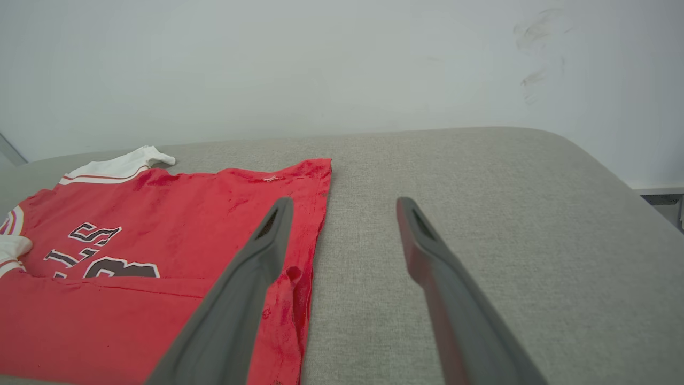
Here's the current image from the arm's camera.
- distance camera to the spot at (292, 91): 566 mm.
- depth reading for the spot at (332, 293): 203 mm.
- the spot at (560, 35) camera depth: 462 mm.
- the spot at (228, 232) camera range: 261 mm.
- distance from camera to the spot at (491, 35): 475 mm.
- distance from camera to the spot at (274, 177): 322 mm.
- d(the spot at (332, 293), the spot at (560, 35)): 610 mm.
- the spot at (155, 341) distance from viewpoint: 185 mm.
